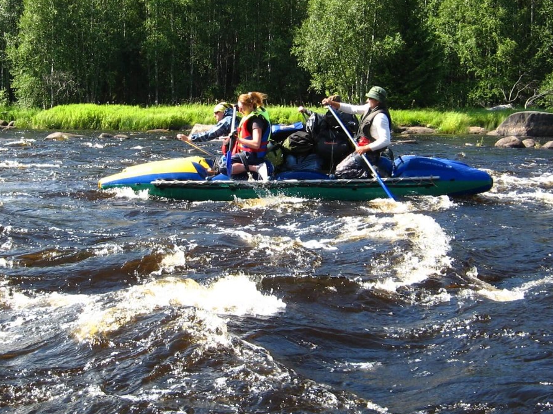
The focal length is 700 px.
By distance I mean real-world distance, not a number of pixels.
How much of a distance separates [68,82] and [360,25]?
1438 cm

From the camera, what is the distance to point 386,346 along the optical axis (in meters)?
5.27

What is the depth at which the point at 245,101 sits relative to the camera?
10.6m

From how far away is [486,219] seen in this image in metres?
9.85

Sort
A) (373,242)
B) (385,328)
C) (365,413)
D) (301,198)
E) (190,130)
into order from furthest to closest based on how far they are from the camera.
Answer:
(190,130) > (301,198) > (373,242) > (385,328) > (365,413)

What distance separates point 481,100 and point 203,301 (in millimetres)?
31154

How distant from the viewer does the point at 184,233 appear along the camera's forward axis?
28.3ft

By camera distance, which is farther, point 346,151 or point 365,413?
point 346,151

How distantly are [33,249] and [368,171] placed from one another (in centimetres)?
531

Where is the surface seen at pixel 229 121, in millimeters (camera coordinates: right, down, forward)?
(-786, -1421, 11597)

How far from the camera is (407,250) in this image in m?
7.90

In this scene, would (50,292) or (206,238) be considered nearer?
(50,292)

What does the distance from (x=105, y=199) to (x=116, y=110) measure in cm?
1775

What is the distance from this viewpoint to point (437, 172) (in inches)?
440

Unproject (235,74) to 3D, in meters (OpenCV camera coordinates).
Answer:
(-2.51, -8.11, 42.55)

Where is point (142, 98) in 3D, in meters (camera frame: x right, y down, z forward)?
(-7.80, -6.30, 40.34)

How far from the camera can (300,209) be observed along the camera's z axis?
405 inches

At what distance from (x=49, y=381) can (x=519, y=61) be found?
114ft

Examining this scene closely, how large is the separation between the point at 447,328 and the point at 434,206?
5293mm

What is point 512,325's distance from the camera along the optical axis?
5.71 metres

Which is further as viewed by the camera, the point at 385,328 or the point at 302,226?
the point at 302,226

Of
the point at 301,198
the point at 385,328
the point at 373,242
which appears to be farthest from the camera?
the point at 301,198

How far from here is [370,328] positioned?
221 inches
